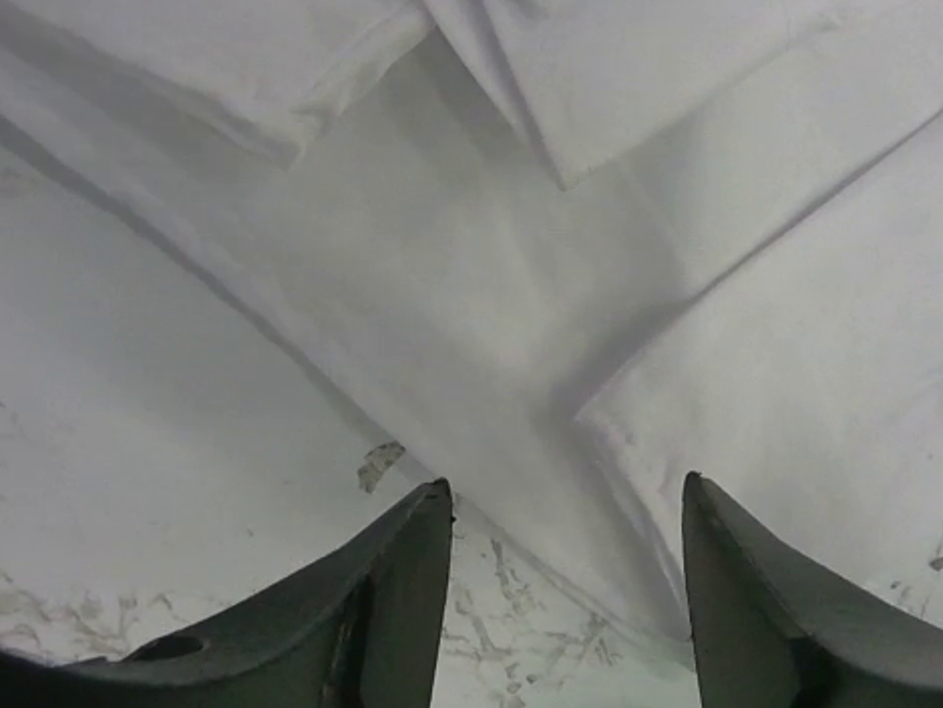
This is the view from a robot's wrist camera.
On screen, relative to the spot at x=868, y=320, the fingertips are lower.
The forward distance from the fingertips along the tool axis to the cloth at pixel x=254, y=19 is 42 mm.
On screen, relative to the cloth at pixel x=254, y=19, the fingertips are lower.
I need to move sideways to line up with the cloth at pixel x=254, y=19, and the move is 48 mm to the left.
